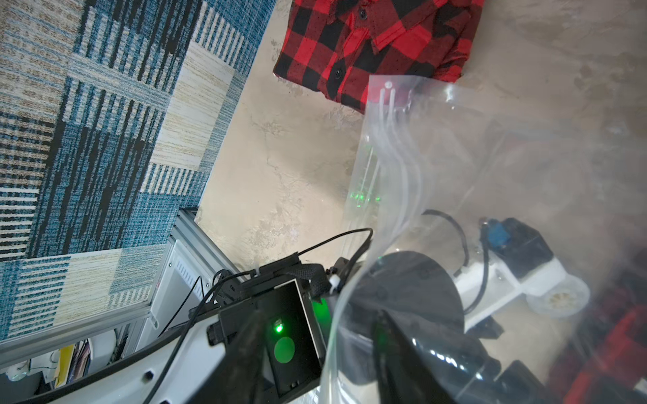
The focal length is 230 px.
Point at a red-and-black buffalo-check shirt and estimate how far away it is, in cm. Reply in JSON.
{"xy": [349, 39], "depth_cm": 32.6}
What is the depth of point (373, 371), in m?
0.121
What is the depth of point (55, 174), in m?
0.396
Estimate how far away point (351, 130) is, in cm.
38.8
